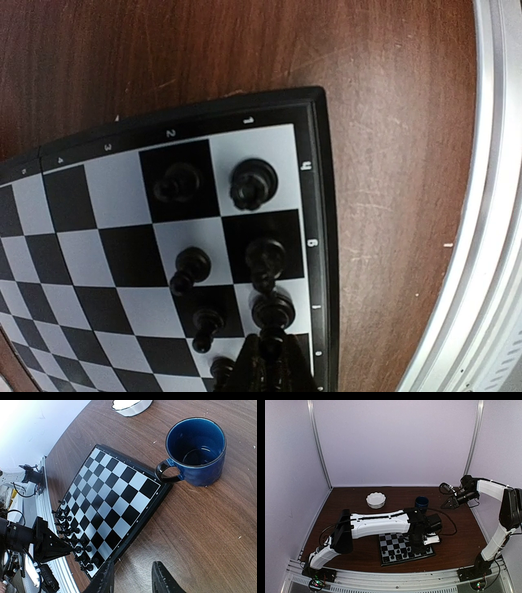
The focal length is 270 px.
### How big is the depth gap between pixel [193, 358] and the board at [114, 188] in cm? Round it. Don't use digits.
Two centimetres

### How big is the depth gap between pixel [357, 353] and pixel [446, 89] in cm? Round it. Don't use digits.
Four centimetres

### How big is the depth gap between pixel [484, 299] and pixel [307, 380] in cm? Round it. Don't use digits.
Seven centimetres

